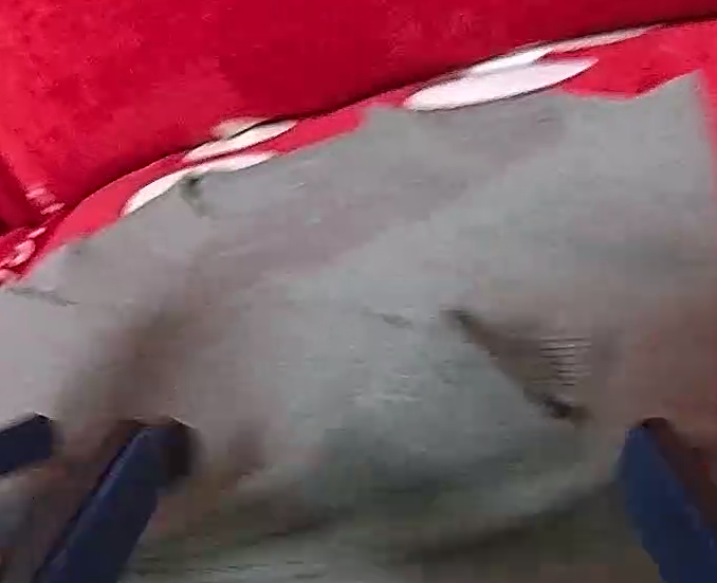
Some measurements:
Input: Estimate the distance between the camera and point (53, 358). Report lengths in cm.
Output: 32.5cm.
Input: What's nearer the camera in this picture, point (286, 378) or point (553, 403)?
Output: Point (553, 403).
Input: Camera distance of point (271, 87)? Report lengths in cm.
Output: 38.2cm.
Input: Along the viewing direction, how far away is point (308, 167)? Report lengths in cm.
Output: 34.6cm.
Input: Which is nearer to us in this shot, point (70, 449) or point (701, 340)?
Output: Point (701, 340).
Input: Calculate the distance from point (553, 403) to point (271, 87). Report lengths in cm.
Output: 28.4cm.
